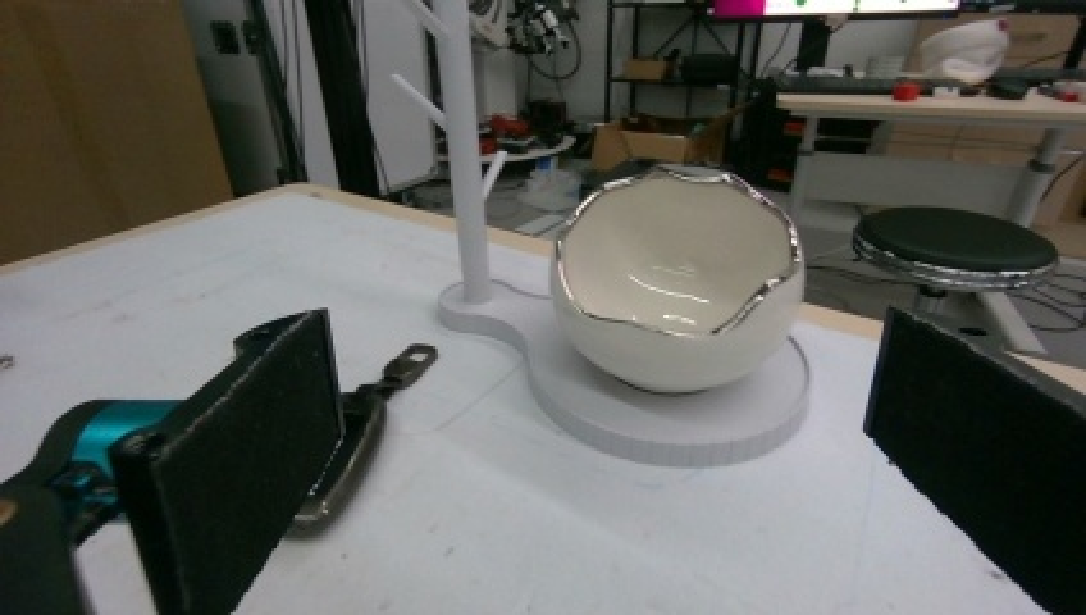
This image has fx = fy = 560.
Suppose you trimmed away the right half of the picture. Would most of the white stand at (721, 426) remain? no
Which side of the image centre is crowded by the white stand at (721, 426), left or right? right
